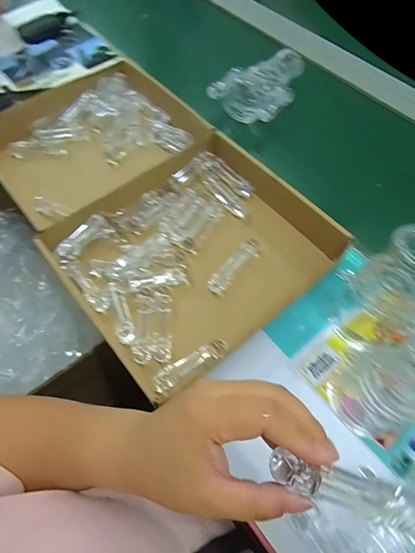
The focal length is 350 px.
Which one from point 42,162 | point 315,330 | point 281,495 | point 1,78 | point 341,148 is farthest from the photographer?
point 341,148

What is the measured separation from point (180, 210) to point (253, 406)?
1.235 ft

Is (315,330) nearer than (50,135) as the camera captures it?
Yes

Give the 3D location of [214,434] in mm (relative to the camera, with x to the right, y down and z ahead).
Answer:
(4, 85, 190)

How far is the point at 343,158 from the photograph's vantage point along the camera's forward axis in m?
0.942

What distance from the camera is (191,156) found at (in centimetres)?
54.7

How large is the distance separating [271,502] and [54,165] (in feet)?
2.000

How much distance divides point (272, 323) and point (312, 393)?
0.306 ft

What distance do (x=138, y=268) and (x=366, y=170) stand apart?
74.3 centimetres

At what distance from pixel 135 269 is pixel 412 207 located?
30.50 inches

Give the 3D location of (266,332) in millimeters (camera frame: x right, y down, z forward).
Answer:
(72, 69, 434)

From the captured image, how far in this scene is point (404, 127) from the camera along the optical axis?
85.9 cm

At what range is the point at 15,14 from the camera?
2.666 feet

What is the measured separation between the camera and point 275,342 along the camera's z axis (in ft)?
1.415

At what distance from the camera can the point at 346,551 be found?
31.6 centimetres

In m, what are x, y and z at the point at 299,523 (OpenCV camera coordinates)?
(0.089, 0.240, 0.343)

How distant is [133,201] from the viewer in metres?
0.527

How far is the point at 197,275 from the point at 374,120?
696 millimetres

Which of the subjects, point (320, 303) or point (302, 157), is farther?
point (302, 157)

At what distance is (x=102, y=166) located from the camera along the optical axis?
655 millimetres

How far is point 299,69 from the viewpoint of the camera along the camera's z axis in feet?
2.314

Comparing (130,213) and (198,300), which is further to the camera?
(130,213)

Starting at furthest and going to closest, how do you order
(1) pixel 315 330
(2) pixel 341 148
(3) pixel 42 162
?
1. (2) pixel 341 148
2. (3) pixel 42 162
3. (1) pixel 315 330
